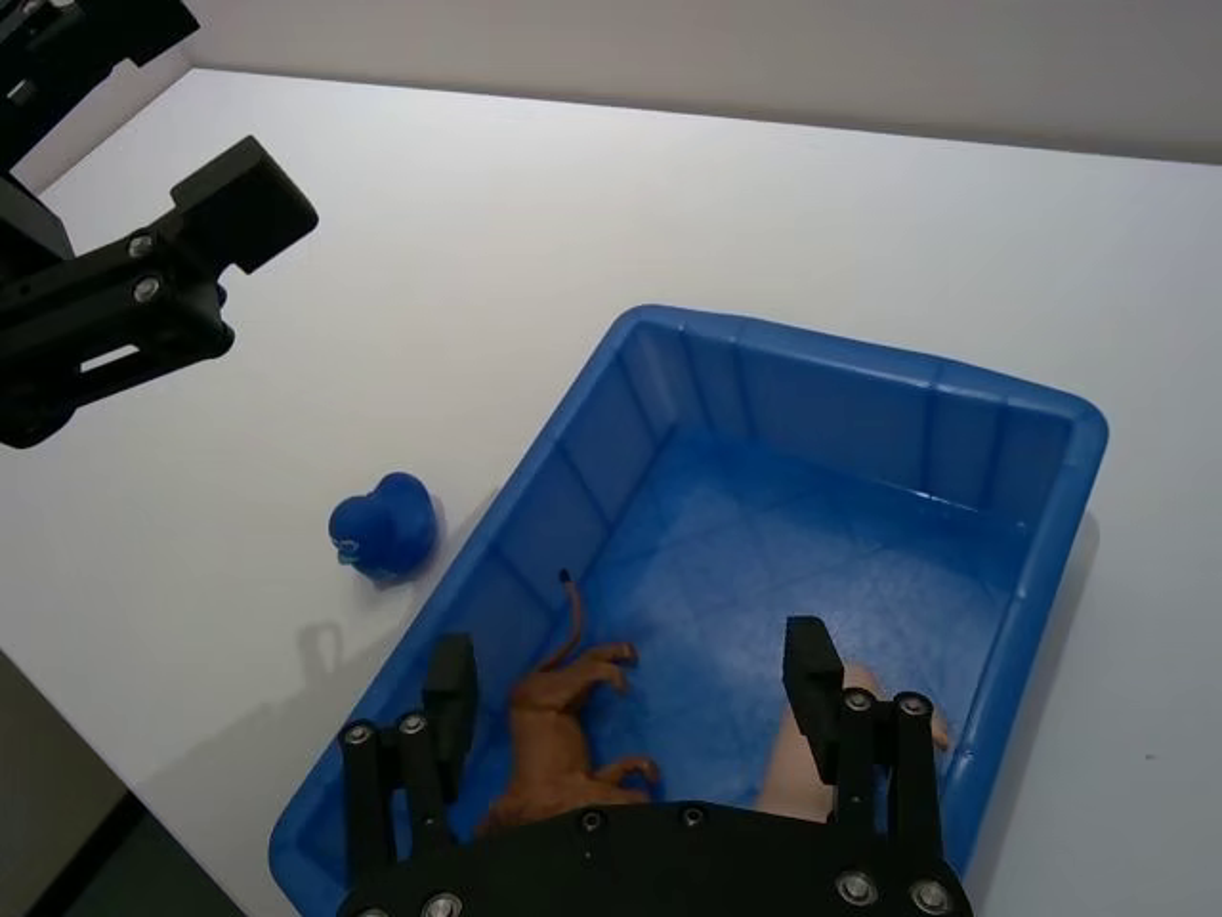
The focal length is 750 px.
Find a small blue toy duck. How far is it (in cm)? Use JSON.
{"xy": [384, 530], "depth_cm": 34.1}
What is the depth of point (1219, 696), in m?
0.242
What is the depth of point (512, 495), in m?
0.278
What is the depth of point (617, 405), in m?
0.315
